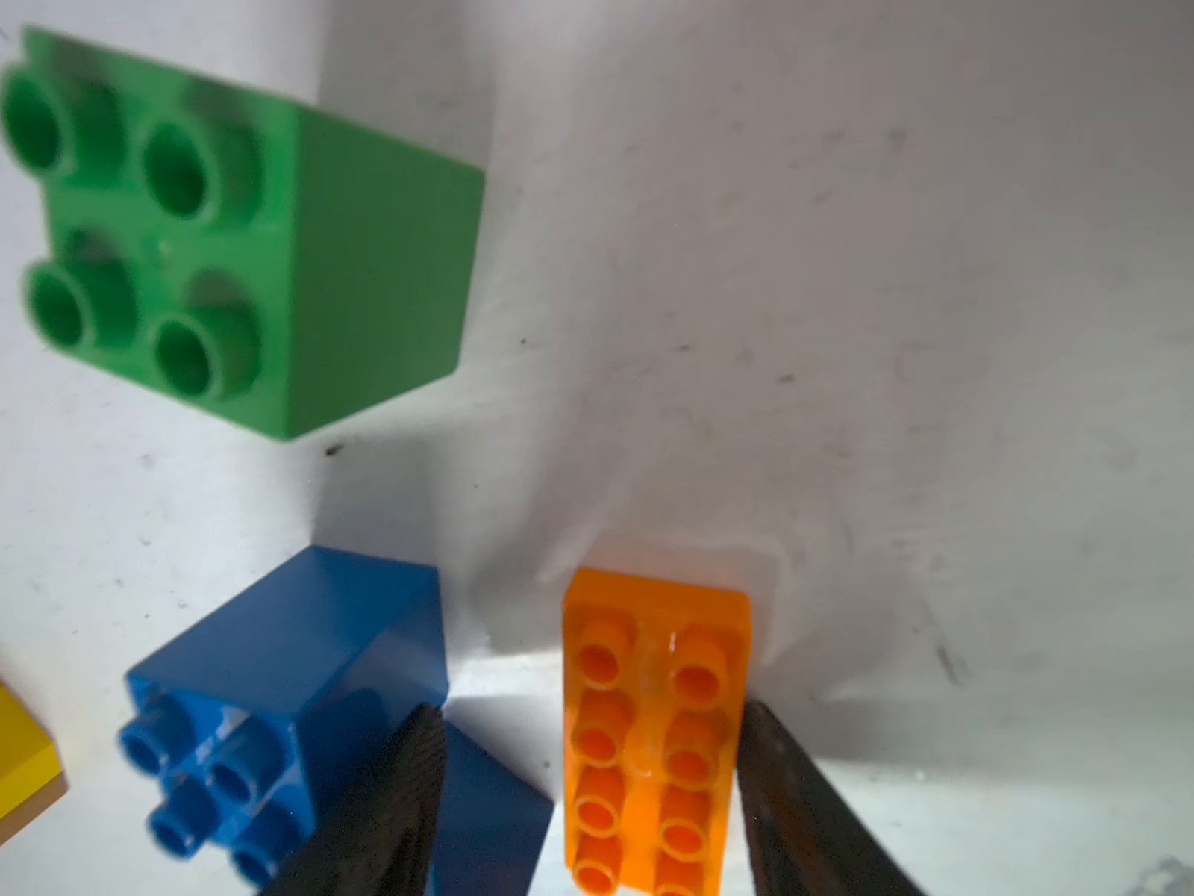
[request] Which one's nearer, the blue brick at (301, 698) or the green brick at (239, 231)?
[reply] green brick
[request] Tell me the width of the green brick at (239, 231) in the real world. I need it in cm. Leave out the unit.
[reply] 3.0
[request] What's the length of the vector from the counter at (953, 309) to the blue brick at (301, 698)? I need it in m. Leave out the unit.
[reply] 0.105
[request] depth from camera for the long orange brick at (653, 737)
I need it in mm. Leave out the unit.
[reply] 85
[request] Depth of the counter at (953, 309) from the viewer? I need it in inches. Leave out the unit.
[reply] 2.7
